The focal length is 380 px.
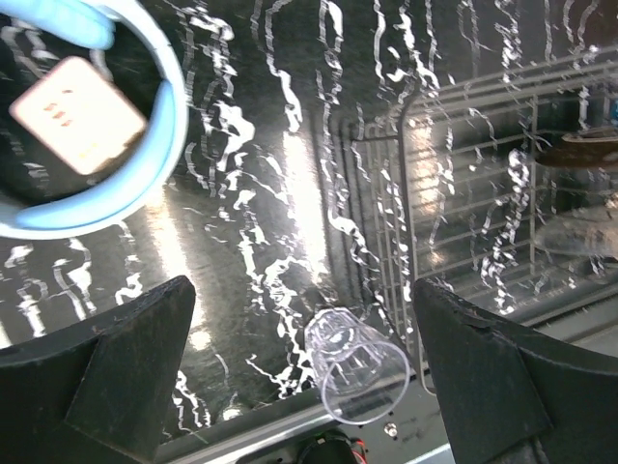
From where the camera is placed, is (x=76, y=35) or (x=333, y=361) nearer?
(x=76, y=35)

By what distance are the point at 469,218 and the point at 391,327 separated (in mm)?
151

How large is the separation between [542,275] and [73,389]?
1.746ft

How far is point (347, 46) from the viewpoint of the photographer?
33.9cm

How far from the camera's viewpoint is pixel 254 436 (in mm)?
417

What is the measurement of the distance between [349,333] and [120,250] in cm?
24.6

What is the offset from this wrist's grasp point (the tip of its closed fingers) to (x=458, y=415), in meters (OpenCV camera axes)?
(0.044, 0.031, -0.044)

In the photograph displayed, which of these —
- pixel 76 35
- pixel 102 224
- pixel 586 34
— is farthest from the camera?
pixel 586 34

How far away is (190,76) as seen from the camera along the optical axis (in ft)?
1.013

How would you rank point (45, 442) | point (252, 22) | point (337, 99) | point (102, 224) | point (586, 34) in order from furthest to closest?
point (586, 34) → point (337, 99) → point (252, 22) → point (102, 224) → point (45, 442)

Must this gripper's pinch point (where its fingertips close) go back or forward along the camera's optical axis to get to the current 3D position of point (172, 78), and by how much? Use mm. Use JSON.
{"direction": "forward", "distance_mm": 112}

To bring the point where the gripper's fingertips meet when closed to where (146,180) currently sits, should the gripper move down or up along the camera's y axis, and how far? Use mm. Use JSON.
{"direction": "up", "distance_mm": 61}

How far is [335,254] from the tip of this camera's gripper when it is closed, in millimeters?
240

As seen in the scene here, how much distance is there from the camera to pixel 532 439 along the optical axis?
0.072m

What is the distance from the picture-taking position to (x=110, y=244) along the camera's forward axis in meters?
0.323

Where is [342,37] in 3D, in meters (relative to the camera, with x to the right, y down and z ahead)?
(0.029, -0.178, 0.335)

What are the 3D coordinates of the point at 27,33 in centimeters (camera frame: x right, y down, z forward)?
(-20.5, -14.6, 27.0)

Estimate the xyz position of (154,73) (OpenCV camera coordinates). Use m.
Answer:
(-0.126, -0.130, 0.300)

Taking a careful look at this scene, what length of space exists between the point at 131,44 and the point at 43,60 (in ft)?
0.207

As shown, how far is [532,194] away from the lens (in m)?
0.442

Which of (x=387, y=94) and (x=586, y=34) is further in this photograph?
(x=586, y=34)

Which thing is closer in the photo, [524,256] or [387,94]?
[387,94]

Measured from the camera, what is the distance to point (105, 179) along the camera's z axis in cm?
29.5

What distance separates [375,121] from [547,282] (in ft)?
1.060

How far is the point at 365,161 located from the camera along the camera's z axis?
372 mm

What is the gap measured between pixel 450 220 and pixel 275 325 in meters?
0.222

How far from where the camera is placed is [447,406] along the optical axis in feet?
0.372
